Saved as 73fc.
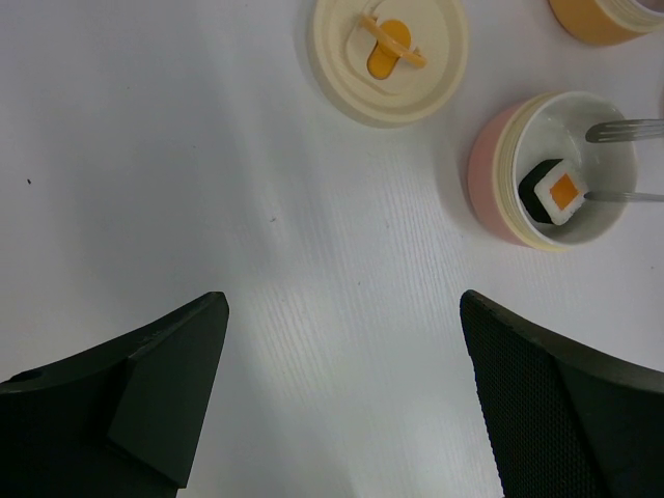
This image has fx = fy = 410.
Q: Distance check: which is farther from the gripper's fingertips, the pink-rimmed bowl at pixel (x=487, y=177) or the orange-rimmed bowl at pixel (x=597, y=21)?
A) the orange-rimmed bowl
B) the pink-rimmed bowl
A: A
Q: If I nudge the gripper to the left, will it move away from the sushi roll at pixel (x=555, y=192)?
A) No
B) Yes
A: B
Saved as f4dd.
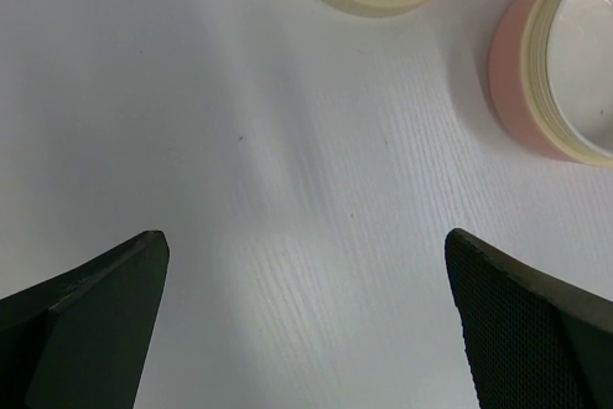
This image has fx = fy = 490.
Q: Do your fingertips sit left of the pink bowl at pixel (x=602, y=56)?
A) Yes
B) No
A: A
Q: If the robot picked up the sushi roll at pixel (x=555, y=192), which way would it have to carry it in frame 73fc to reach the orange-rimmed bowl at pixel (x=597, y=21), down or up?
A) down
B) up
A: B
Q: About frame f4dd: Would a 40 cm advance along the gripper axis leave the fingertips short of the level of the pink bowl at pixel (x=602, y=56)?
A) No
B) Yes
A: A
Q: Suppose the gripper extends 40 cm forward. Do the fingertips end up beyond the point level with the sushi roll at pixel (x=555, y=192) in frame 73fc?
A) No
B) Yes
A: B
